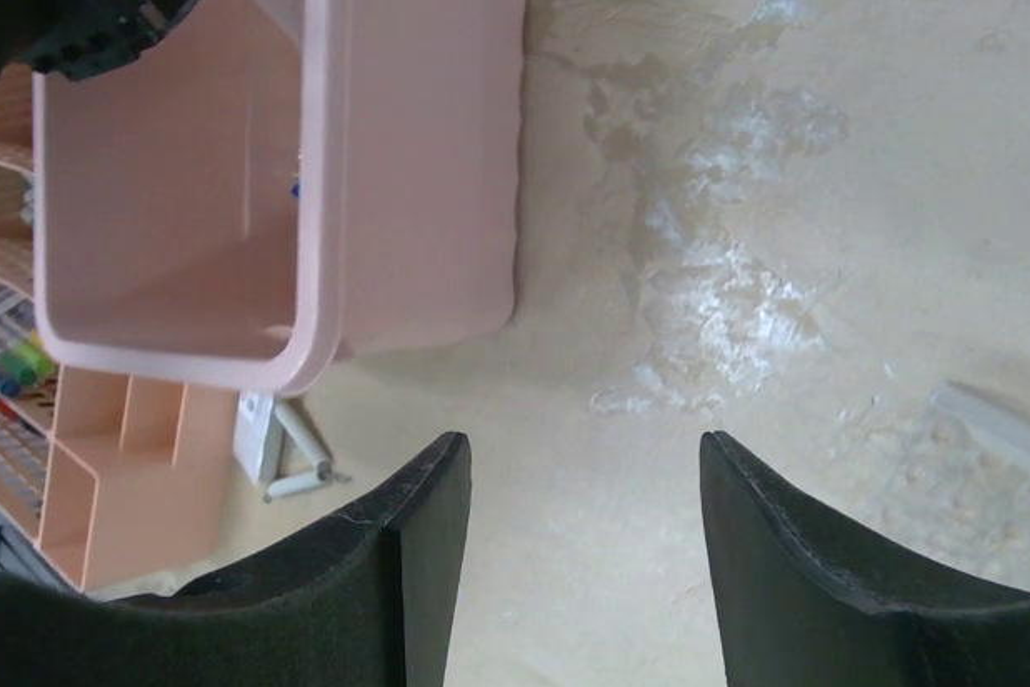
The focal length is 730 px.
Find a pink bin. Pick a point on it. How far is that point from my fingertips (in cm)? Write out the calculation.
Where the fingertips would meet: pixel (583, 444), depth: about 15.0 cm
Pink bin: pixel (217, 282), depth: about 42.9 cm
Ahead = object depth - fingertip depth = 42.9 - 15.0 = 27.9 cm
Right of the fingertips: about -22.1 cm
Down from the fingertips: about -6.7 cm
Total distance = sqrt(ahead^2 + right^2 + down^2) = sqrt(27.9^2 + (-22.1)^2 + (-6.7)^2) = 36.2 cm
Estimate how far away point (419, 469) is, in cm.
12.0
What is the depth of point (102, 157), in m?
0.368
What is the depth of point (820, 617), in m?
0.071
